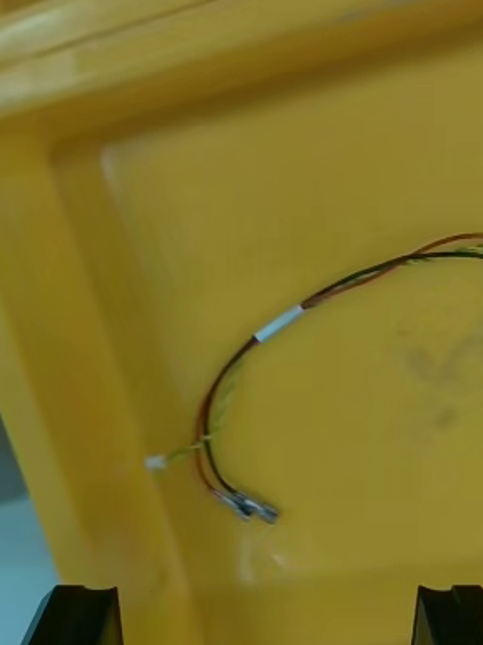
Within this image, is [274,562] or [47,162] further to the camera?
[274,562]

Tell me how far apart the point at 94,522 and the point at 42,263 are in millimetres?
104

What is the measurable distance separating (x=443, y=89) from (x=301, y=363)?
0.126 m

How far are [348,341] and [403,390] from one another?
0.032 metres

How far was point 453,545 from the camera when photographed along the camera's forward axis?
0.979 feet

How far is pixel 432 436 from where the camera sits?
0.938 feet

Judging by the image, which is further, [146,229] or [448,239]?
[146,229]

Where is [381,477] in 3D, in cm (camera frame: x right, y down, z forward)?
(6.3, 6.8, 29.5)

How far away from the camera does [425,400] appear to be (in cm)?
28.2

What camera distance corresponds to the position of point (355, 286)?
10.77 inches

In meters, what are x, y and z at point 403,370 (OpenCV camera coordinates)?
(0.069, 0.020, 0.280)

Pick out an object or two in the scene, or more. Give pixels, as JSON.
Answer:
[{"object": "cable", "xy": [368, 278]}]

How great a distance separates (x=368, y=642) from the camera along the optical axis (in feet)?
1.051

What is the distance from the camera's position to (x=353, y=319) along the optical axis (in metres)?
0.278

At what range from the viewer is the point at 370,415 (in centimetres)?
28.8

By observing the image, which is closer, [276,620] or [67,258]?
[67,258]

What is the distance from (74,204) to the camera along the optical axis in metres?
0.287

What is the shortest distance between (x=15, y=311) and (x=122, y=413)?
3.21 inches
